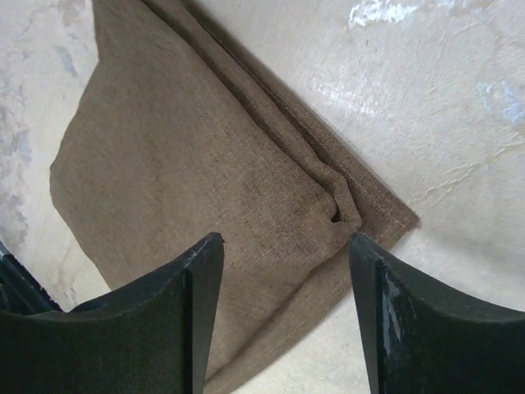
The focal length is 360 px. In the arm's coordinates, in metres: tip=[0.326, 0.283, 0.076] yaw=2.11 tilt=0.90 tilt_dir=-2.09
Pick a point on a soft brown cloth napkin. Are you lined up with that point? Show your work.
Soft brown cloth napkin: pixel (194, 96)
Where the gripper would land if lowered straight down: (331, 221)
Error right in the image: about -0.089 m
Error up in the image: about 0.070 m
Image right, in the arm's axes = (cos(yaw), sin(yaw)) = (cos(2.11), sin(2.11)) = (-0.513, 0.858)
Image up, in the arm's axes = (-sin(yaw), cos(yaw)) = (-0.858, -0.513)
Move = error right * image right + error up * image up = -0.089 * (-0.513, 0.858) + 0.070 * (-0.858, -0.513) = (-0.014, -0.112) m
New position = tip + move = (0.326, 0.283) + (-0.014, -0.112) = (0.312, 0.171) m
Distance to move = sqrt((-0.014)^2 + (-0.112)^2) = 0.113 m
Lined up (within 0.02 m)? 0.113 >= 0.02, so no
